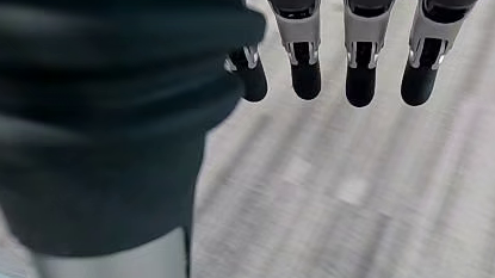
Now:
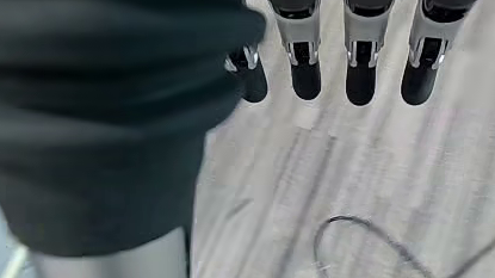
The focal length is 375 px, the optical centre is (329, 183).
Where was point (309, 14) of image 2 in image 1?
on the gripper
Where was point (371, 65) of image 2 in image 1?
on the gripper
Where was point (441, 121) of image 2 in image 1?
out of view
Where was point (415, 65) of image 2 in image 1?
on the gripper
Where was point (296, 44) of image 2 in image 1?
on the gripper
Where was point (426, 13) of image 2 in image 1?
on the gripper
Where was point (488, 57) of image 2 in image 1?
out of view
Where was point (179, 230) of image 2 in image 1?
on the gripper
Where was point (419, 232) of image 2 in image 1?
out of view
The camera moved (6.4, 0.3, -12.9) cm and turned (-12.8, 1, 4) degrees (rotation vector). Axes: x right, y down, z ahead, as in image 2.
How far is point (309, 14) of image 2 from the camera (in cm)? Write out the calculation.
In image 1: it moves with the camera, so can't triangulate
Depth ≈ 14.7 cm
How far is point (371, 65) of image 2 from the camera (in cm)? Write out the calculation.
In image 1: it moves with the camera, so can't triangulate
Depth ≈ 18.4 cm
